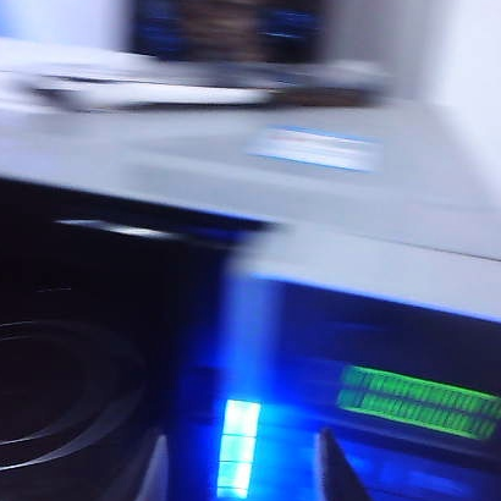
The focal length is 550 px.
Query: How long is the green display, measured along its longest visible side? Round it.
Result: About 4 cm.
